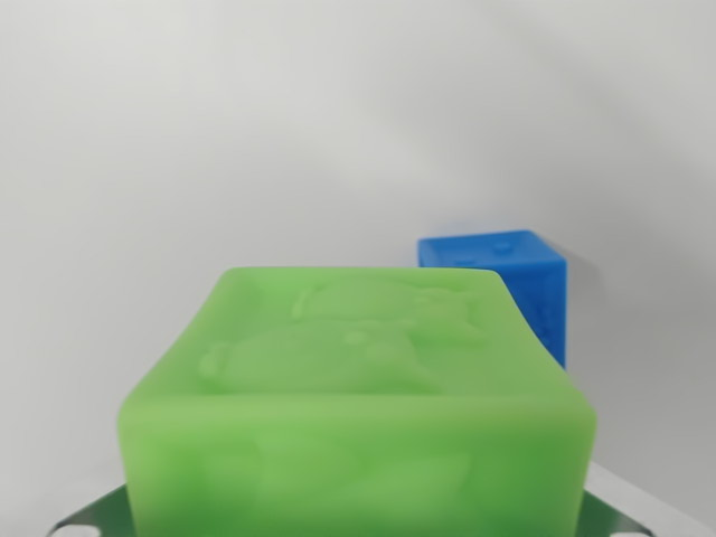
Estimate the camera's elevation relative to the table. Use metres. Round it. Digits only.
0.26

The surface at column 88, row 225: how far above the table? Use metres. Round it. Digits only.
0.00

